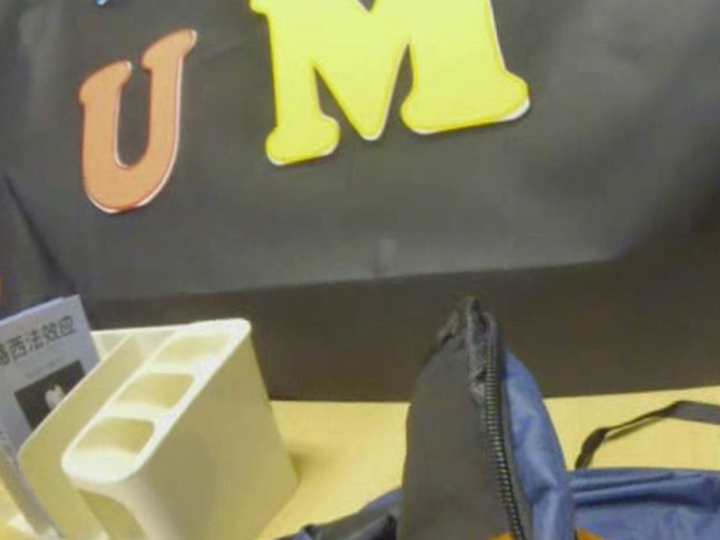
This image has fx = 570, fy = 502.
Please determine how far apart the point at (325, 262) and the point at (63, 236) are. Give it in centimetres. Digits only.
71
How far does the point at (602, 201) lie from the point of view of this shot in centimetres? Digits only.
54
More than 100 centimeters between the camera and the point at (325, 262)?
No.
Roughly how much farther back than the point at (661, 396) is the point at (63, 236) in centimetres? Digits only.
53
